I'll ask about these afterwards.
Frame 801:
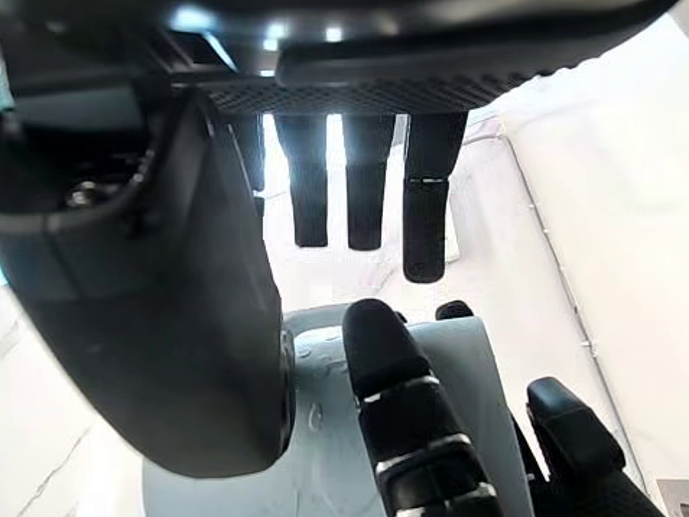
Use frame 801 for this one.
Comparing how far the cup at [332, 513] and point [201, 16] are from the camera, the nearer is point [201, 16].
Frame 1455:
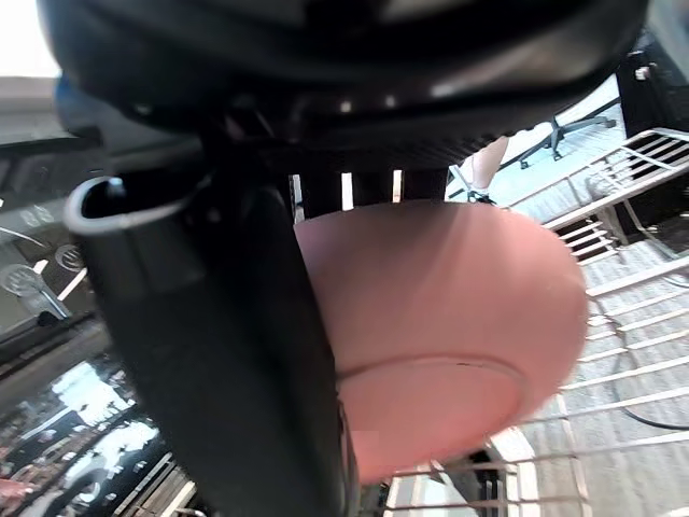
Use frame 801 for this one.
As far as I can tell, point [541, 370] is 26.4 inches from the camera.
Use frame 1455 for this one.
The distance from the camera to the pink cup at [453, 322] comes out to 4.0 inches.
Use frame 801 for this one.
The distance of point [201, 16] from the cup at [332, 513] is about 4.3 inches.
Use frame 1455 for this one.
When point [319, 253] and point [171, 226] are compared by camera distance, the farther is point [319, 253].
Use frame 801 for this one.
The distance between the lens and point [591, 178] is 21.4 inches.
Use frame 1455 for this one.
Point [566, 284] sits 4.4 inches from the camera.
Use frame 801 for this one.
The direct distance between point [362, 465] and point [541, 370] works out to 25.2 inches.
